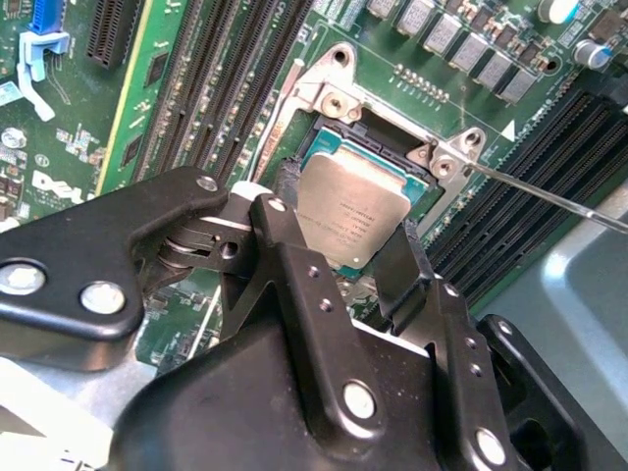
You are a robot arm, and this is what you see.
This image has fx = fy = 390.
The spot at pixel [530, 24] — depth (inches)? Roughly 4.7 inches.
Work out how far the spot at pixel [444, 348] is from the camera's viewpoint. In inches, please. I'd estimate 3.5 inches.
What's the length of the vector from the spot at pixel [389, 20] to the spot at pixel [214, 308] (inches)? Roughly 5.7 inches in a straight line.
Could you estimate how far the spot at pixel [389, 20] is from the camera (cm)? I'd say 11.9 centimetres.
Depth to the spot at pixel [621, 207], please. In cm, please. 15.2 centimetres or so.
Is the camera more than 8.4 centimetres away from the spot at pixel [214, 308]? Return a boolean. true
